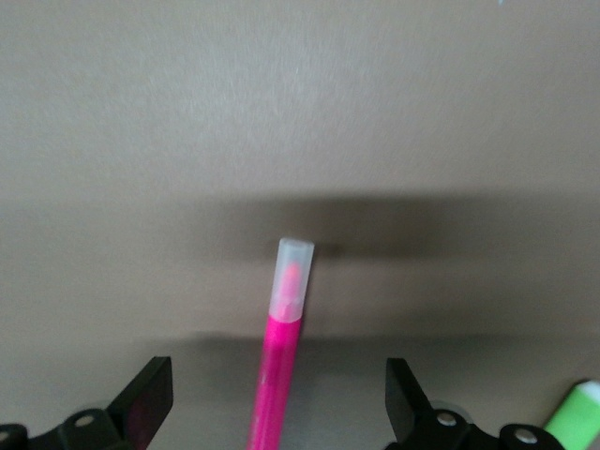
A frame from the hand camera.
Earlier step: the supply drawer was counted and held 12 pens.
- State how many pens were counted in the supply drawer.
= The supply drawer held 12 pens.
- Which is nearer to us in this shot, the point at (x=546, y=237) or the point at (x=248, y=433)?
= point at (x=546, y=237)
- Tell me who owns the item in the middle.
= Can't tell from the photo.
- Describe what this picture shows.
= A pink marker with a translucent cap lies on a plain greyish surface between two black gripper fingers, with part of a green object at the lower right.
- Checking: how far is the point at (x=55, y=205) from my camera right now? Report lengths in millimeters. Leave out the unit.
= 168
